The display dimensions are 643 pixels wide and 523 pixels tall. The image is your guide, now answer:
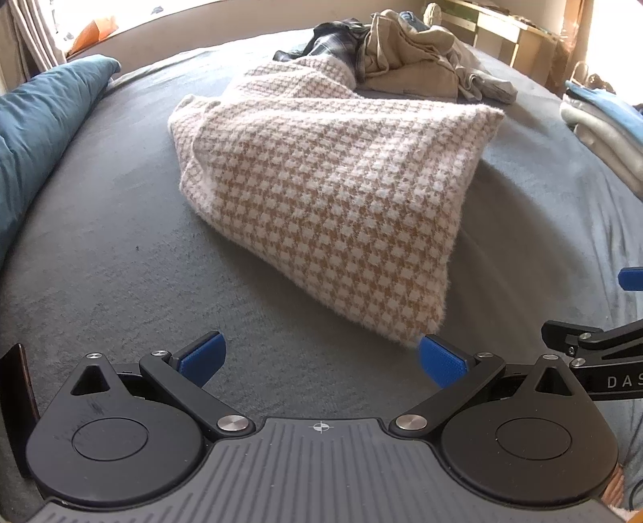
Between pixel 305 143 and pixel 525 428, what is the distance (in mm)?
242

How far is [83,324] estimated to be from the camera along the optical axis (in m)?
0.23

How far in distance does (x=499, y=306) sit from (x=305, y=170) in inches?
8.76

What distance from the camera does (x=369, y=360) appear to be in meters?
0.22

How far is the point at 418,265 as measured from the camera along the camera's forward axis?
0.21m

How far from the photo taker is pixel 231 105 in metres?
0.28

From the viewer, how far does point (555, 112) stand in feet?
1.93

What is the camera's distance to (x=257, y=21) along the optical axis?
4.010ft

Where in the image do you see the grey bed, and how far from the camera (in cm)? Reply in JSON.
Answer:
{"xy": [100, 258], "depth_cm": 27.3}

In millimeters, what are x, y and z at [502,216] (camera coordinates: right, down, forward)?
(226, -58, 327)

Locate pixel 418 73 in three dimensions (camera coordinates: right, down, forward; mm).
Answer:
(192, -379, 497)

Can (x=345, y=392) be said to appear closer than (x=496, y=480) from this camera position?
No

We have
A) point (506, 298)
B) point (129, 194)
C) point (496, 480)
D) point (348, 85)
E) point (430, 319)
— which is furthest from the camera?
point (348, 85)

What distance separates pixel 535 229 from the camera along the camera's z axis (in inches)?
12.58

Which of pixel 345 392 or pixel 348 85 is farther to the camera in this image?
pixel 348 85

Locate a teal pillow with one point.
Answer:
(35, 133)

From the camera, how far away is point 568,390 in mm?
63

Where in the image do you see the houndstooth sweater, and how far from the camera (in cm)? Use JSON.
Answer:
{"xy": [333, 181], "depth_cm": 22.2}

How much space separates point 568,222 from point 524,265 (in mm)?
156

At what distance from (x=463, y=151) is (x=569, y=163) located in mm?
422
